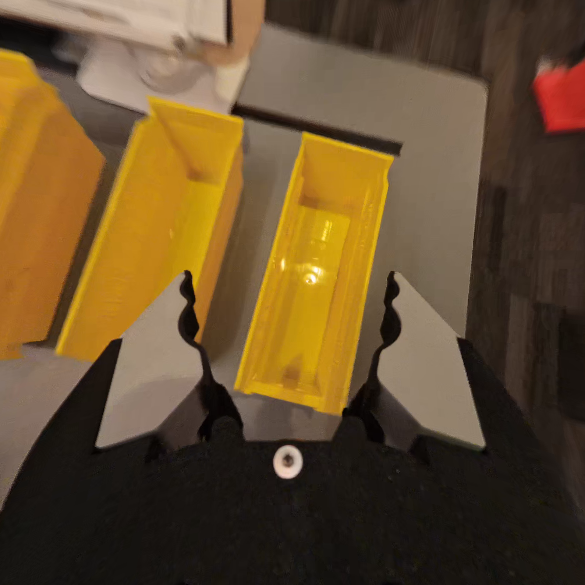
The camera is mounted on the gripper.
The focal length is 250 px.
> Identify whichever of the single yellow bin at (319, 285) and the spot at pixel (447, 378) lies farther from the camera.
I think the single yellow bin at (319, 285).
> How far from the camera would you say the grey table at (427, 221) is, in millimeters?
About 377 millimeters from the camera.
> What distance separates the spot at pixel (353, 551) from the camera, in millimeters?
That's 39 millimeters.
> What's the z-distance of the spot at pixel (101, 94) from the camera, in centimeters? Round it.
Estimated at 37 centimeters.
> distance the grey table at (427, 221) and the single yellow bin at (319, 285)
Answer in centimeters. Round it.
The distance is about 20 centimeters.
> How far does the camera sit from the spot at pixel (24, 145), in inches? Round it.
Around 10 inches.
